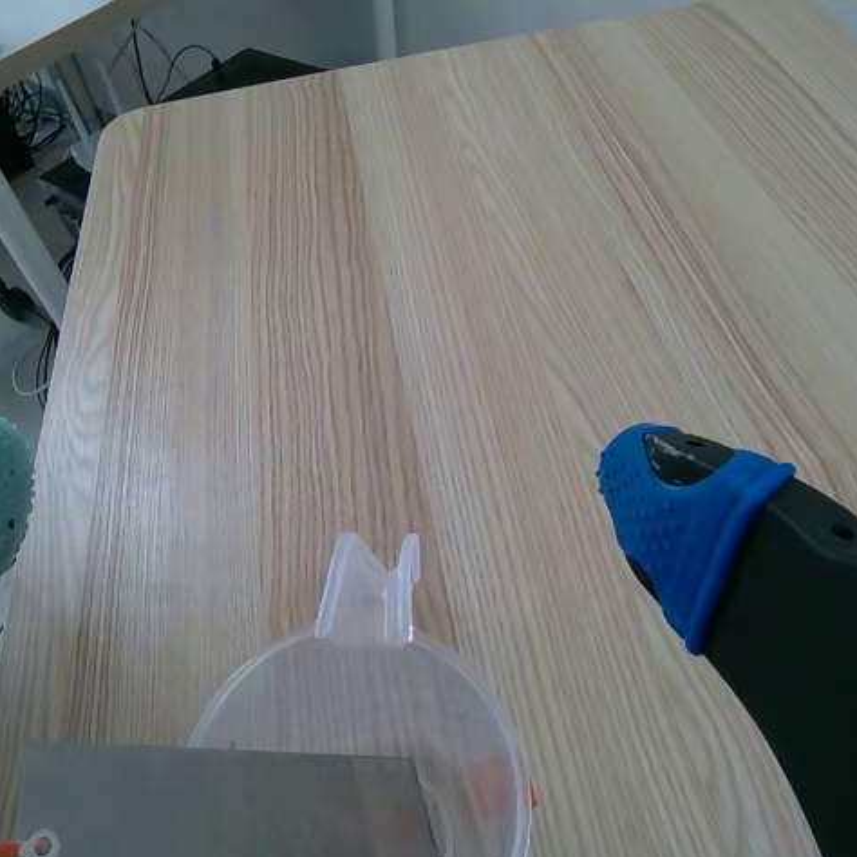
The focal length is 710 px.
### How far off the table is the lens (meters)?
0.293 m

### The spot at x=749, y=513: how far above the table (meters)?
0.215 m

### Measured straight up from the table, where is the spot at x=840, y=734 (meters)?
0.210 m

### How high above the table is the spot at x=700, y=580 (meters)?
0.201 m

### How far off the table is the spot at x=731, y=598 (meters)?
0.202 m

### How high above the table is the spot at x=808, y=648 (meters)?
0.212 m

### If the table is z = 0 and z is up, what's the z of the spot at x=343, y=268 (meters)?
0.000 m

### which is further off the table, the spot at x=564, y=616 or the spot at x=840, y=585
the spot at x=840, y=585

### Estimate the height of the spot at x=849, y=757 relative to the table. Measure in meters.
0.209 m

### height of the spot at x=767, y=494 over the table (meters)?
0.216 m

